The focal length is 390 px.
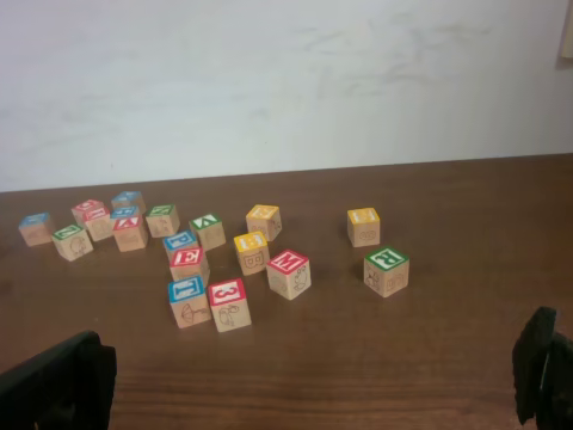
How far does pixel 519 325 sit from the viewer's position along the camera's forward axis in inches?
12.05

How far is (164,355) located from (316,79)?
0.415m

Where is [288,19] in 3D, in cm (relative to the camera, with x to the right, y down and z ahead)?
(0.3, -26.4, 52.0)

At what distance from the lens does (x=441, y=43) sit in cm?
52.0

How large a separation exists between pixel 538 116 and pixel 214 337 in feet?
1.817

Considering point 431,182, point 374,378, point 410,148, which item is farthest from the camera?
point 410,148

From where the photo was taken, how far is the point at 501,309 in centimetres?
32.3

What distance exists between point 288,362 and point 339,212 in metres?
0.241

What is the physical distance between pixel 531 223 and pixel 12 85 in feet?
2.441

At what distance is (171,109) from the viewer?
595mm

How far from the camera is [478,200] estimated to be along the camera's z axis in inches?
19.29

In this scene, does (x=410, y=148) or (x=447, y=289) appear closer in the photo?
(x=447, y=289)

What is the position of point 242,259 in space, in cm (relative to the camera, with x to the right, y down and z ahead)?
(-4.4, 4.5, 39.6)

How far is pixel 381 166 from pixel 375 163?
11 mm

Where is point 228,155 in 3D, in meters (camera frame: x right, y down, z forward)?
(-0.093, -0.095, 0.627)

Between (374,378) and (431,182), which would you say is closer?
(374,378)

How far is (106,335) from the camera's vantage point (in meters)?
0.350

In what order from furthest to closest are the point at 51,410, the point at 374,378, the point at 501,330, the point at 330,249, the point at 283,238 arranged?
the point at 283,238 → the point at 330,249 → the point at 501,330 → the point at 374,378 → the point at 51,410

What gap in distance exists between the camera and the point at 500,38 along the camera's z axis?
1.679 ft

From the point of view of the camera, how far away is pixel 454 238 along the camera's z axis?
0.421 meters

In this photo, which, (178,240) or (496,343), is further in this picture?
(178,240)

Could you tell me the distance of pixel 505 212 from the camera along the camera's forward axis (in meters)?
0.457

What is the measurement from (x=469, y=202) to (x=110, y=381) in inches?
19.01
